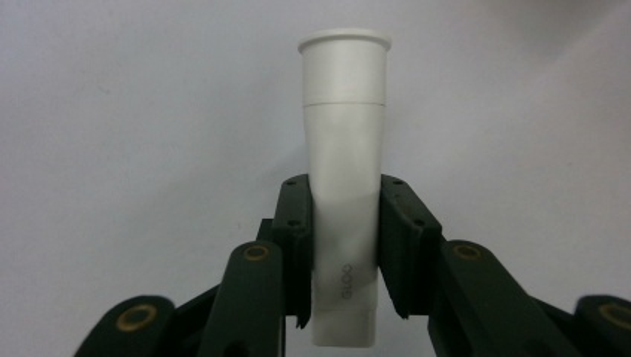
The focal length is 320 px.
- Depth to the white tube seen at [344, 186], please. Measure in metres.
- 0.079 metres
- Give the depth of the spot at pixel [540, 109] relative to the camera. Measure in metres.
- 0.163 metres
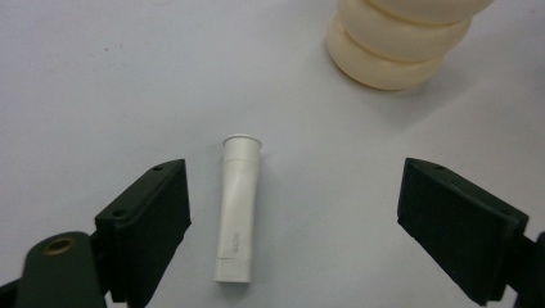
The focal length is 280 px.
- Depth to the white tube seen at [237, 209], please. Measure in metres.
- 0.167 metres
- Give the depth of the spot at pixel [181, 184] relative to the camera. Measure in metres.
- 0.088 metres
